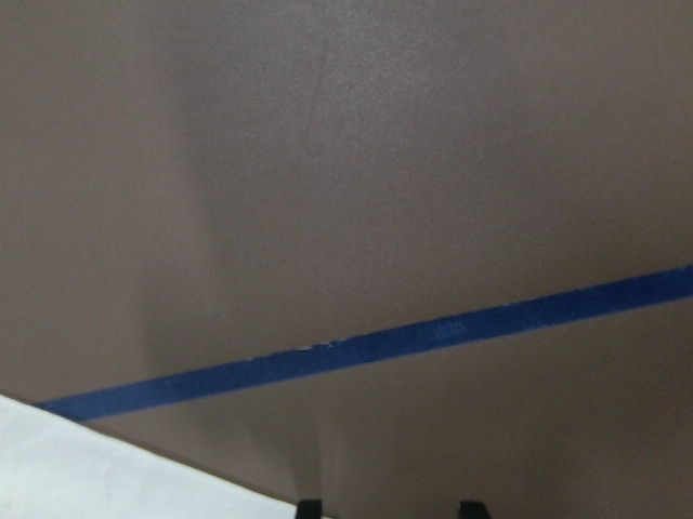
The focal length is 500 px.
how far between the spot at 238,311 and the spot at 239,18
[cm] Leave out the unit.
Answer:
10.5
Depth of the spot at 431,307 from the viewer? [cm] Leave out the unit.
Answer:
17.0
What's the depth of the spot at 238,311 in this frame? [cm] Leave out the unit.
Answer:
17.7
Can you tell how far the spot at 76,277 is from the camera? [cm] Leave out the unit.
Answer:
18.3
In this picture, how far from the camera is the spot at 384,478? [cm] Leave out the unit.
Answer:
17.0
